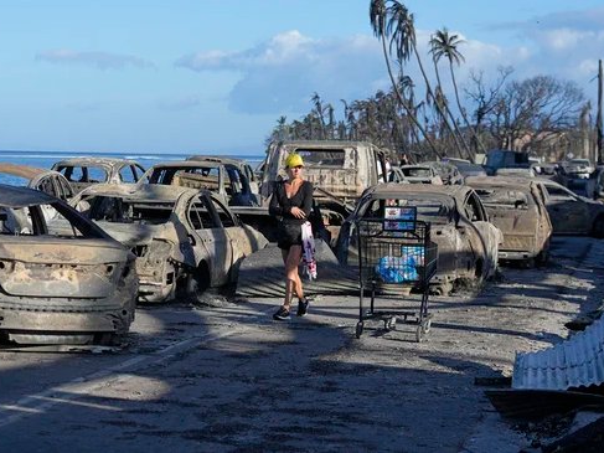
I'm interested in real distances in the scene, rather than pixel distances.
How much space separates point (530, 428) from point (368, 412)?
43.9 inches

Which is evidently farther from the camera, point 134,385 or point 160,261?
point 160,261

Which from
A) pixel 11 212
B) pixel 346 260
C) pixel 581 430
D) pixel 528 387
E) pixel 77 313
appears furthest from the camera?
pixel 346 260

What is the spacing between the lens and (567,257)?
2522cm

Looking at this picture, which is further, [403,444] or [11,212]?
[11,212]

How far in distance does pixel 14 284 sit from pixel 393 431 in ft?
12.8

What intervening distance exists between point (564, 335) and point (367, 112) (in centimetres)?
6560

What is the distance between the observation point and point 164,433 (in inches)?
309

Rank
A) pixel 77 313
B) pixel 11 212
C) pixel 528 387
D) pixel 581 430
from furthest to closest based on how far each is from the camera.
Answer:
pixel 11 212
pixel 77 313
pixel 528 387
pixel 581 430

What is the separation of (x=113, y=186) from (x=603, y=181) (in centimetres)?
3957

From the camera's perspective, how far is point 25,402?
28.5ft

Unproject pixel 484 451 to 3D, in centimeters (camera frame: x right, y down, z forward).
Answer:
(108, 133, 766)

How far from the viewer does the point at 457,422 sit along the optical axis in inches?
335

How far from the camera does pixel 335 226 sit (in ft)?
62.1

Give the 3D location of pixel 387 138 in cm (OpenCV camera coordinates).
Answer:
(531, -547, 7983)

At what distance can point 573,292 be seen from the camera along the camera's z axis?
18.4 metres

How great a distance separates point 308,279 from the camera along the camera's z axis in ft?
51.9

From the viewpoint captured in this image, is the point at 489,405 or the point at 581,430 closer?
the point at 581,430

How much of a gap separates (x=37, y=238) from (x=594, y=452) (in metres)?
5.96

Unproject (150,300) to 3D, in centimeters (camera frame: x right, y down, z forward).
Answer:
(-171, 84, 1444)

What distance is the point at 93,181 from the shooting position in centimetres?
2745

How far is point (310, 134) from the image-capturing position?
78.0m

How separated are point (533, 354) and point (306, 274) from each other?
559 cm
